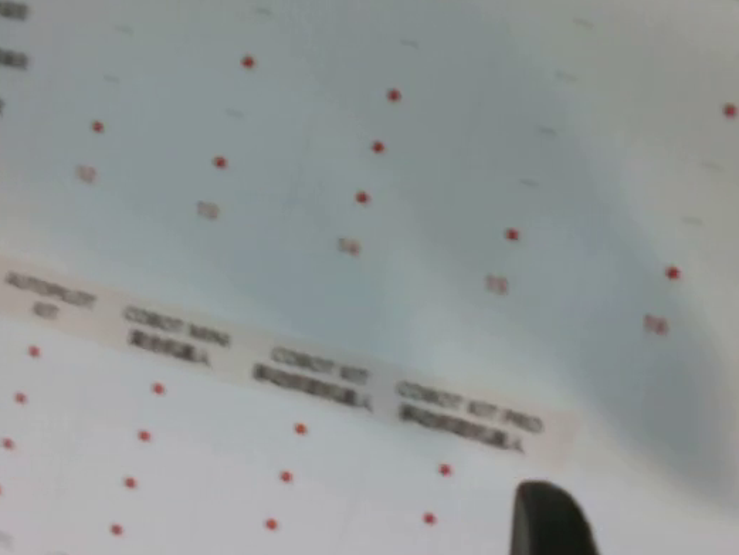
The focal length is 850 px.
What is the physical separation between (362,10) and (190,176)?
0.046 metres

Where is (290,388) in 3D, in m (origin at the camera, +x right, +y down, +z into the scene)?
(-0.016, 0.022, 0.168)

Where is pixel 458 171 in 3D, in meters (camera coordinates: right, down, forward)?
(0.016, -0.020, 0.159)

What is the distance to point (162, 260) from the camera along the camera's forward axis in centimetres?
17.1

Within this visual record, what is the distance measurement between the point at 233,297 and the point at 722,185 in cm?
9.2

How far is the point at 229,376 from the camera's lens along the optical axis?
0.170m

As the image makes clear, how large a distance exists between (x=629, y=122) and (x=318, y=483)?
89mm

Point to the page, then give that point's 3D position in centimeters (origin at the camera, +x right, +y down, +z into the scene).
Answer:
[319,239], at (-1.0, -0.7, 16.5)

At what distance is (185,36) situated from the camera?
168 millimetres

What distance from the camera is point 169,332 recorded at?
6.77 inches

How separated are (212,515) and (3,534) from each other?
0.049m

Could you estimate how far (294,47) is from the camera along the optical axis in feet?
0.537

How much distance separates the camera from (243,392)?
170mm

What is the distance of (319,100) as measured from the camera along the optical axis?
0.163 meters

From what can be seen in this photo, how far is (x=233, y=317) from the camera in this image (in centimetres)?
16.9
